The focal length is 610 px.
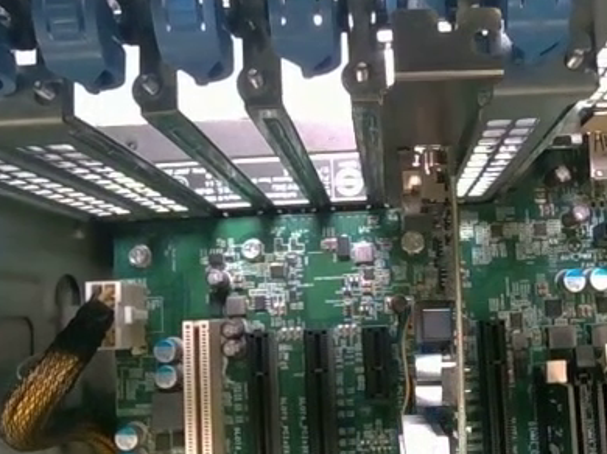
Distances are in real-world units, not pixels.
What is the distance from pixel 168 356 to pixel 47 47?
13.2 cm

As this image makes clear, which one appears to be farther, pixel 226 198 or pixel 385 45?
pixel 226 198

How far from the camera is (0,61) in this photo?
12.1 centimetres

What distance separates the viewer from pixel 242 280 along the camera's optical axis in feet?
0.748

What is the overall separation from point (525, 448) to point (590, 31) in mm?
149

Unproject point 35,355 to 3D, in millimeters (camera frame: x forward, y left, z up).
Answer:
(192, 80, -39)

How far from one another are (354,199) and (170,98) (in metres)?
0.108

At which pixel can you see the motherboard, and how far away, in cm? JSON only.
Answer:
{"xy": [301, 288], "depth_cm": 22.5}

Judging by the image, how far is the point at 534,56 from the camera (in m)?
0.109

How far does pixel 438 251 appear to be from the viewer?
217 mm

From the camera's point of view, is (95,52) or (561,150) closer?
(95,52)

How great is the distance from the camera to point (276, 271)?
0.227 metres

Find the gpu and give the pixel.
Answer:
(428, 350)

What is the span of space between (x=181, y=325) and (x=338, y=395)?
0.063m

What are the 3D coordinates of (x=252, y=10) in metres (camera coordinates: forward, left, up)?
(0.116, 0.009, 0.040)

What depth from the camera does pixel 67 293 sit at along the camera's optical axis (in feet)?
0.717

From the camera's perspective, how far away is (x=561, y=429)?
0.202 metres

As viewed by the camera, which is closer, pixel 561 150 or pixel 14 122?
pixel 14 122

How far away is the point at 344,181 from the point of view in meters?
0.228
